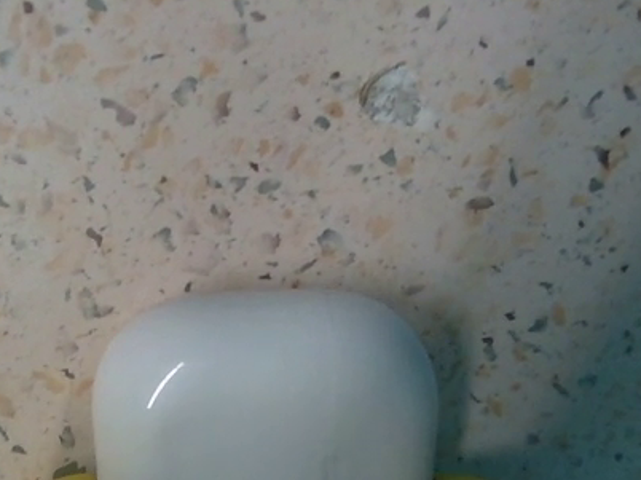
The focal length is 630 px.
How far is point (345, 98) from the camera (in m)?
0.084
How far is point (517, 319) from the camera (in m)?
0.093
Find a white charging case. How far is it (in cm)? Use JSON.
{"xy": [265, 421], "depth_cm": 7.3}
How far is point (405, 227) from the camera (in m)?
0.089
